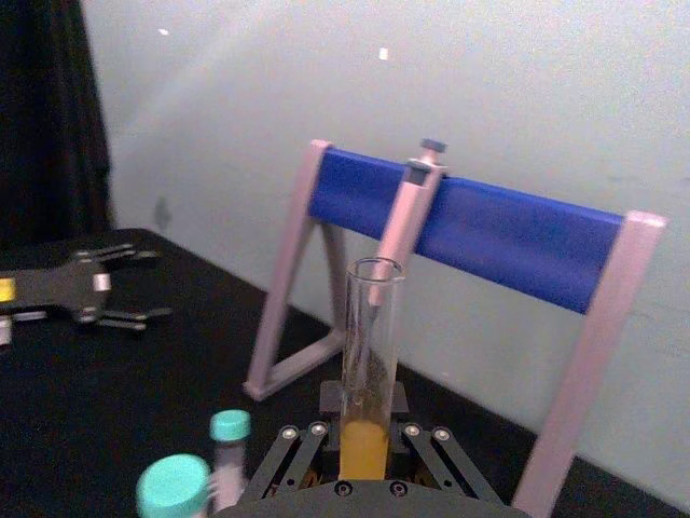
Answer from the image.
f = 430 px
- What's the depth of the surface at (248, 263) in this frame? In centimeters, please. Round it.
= 71
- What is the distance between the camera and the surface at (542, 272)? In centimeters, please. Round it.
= 29
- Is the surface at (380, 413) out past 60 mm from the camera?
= Yes
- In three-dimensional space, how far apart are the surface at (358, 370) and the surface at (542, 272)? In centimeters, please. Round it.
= 22
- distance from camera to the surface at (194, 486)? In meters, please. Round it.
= 0.22
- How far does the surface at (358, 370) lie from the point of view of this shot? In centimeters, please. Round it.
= 13
